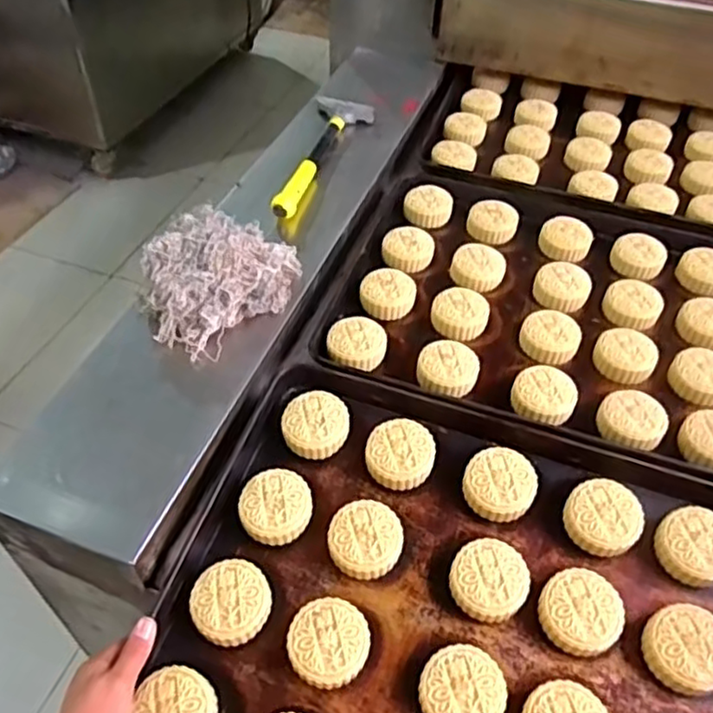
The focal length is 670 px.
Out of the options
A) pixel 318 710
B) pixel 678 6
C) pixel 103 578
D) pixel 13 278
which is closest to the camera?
pixel 318 710

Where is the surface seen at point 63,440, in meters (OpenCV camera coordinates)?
(-0.286, 0.082, 0.656)

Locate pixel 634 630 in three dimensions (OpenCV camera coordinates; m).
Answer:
(0.241, 0.238, 0.582)

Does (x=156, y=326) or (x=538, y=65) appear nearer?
(x=156, y=326)

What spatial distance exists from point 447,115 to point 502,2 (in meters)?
0.200

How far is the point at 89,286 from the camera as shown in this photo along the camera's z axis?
80.54 inches

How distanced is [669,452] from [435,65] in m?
0.814

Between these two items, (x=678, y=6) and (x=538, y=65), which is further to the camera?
(x=538, y=65)

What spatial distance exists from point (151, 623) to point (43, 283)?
1.742 metres

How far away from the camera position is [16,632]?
4.527 feet

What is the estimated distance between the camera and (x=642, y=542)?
62.0cm

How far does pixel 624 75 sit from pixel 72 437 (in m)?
0.987

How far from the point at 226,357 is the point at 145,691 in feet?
1.135

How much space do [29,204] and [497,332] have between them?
1.987 meters

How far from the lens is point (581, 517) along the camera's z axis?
0.615 m

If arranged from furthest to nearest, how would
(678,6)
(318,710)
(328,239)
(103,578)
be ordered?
(678,6), (328,239), (103,578), (318,710)

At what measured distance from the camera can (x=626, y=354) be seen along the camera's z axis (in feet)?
2.493

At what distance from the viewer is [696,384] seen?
2.437 ft

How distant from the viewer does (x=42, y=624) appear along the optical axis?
1.399 m

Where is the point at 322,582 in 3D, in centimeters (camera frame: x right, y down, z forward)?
(-3.1, 20.6, 60.9)

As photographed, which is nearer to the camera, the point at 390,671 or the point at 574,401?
the point at 390,671

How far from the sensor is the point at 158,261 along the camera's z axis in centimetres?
76.3

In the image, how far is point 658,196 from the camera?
0.959m
